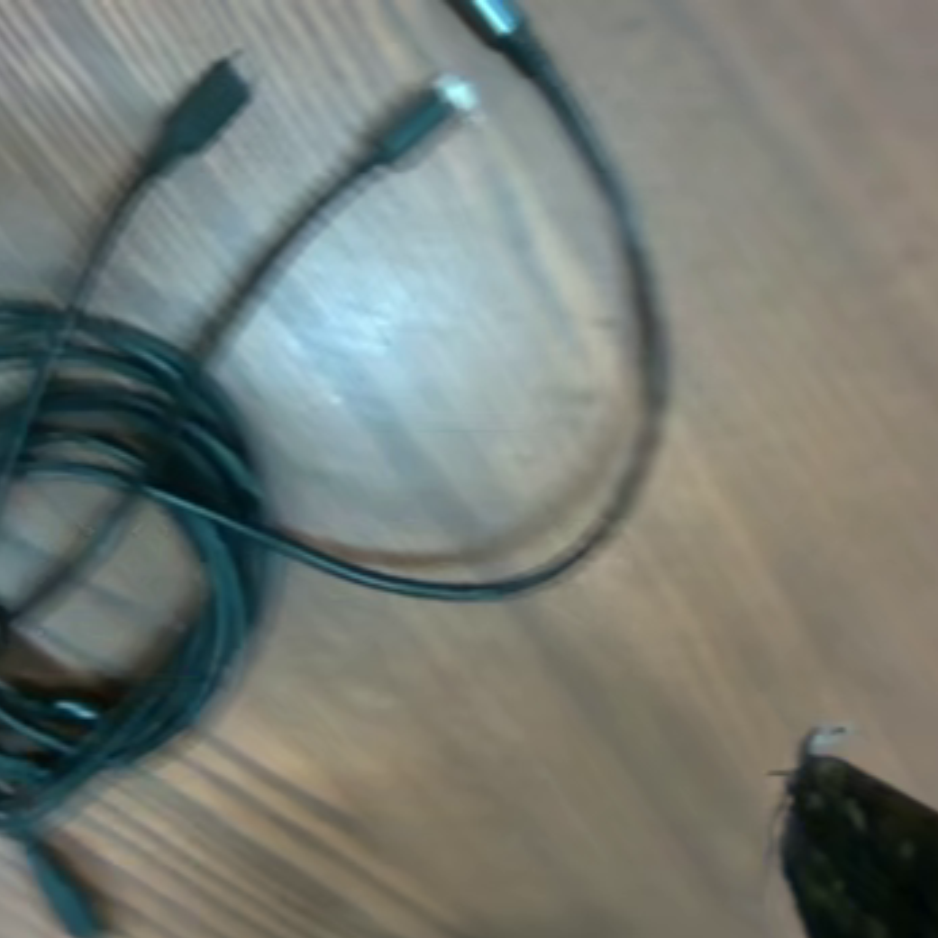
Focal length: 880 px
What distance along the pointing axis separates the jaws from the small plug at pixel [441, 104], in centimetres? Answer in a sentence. Along the gripper's pointing direction, the small plug at pixel [441, 104] lies ahead of the fingertips by 19.4 centimetres.
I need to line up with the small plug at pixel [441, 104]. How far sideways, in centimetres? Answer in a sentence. Taken left-right from the claw, the small plug at pixel [441, 104] is located 1.8 centimetres right.
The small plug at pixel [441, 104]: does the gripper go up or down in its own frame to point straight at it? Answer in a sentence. For pointing at the small plug at pixel [441, 104], the required vertical shift in the gripper's own frame is up.
